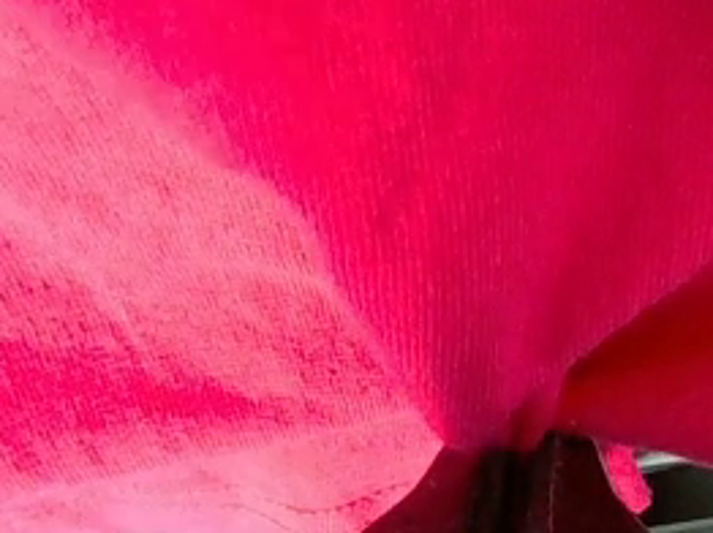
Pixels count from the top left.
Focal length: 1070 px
### Give me the range from the camera to point column 398, row 259. In centimeters, please.
11.1 centimeters

### What's the distance to point column 219, row 314 from the camera position? In centimeters, please.
13.0 centimeters

### For this image, is point column 72, row 140 less than 5 centimeters away from the camera? True or false?
false

### the depth at point column 474, row 289? In centimeters, please.
11.2 centimeters

### Tell me the distance from the camera to point column 684, row 256. In centimeters, please.
10.7 centimeters

